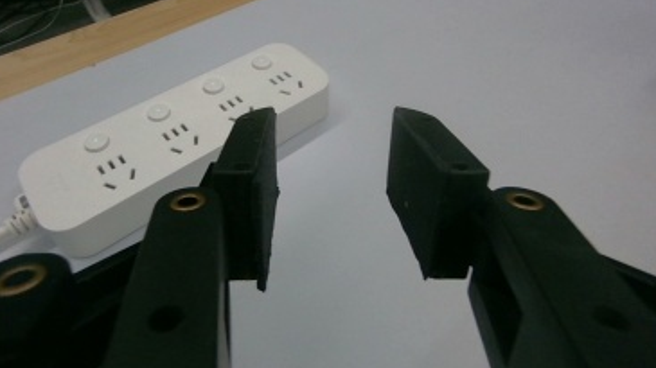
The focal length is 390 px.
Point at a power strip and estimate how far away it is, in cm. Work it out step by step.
Position in the image: (96, 178)
Opposite edges: (36, 217), (324, 73)
Span in pixels = sqrt((324 - 36)^2 + (217 - 73)^2) = 322 px
True span ≈ 19.8 cm
Depth = focal length * true span / span in pixels = 390 * 19.8 / 322 = 24.0 cm
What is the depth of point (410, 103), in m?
0.318
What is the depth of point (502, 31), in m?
0.389
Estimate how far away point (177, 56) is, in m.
0.347
